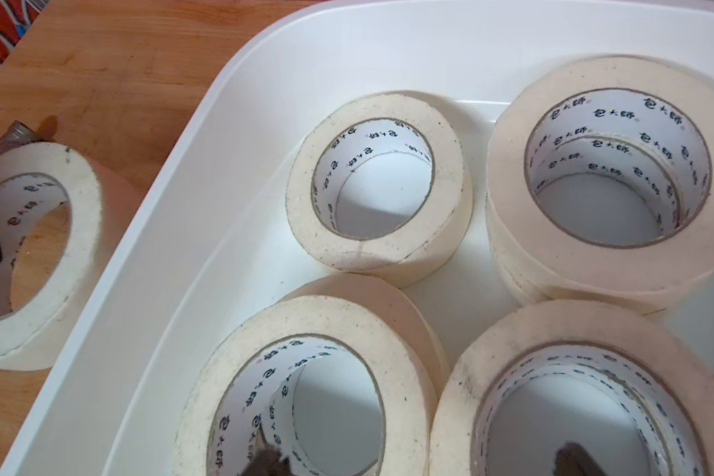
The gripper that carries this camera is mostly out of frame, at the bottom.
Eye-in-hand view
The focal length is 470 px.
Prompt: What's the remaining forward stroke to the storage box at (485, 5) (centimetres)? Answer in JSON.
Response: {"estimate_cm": 22.7}

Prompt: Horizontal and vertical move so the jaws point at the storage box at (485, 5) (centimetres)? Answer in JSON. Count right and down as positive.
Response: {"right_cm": 3.7, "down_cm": -6.4}

